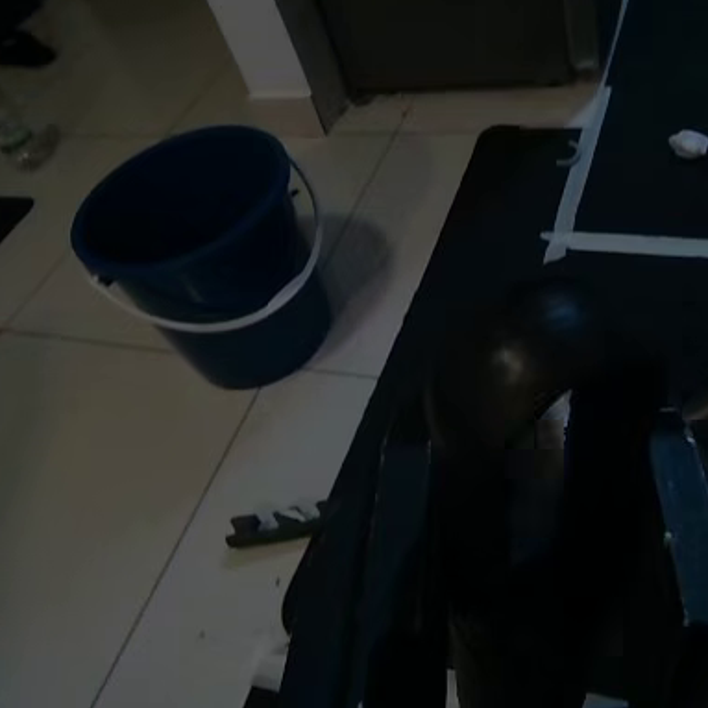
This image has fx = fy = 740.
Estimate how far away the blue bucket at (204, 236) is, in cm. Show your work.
Actual size ≈ 32.6 cm
Edges: (142, 154), (302, 364)
Apparent size = √((302 − 142)² + (364 − 154)²) = 264 px
Depth = focal length × actual size ÷ apparent size = 740 × 32.6 ÷ 264 = 91.4 cm
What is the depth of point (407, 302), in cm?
97.1
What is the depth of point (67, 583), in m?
0.803
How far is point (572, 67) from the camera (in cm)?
119.5
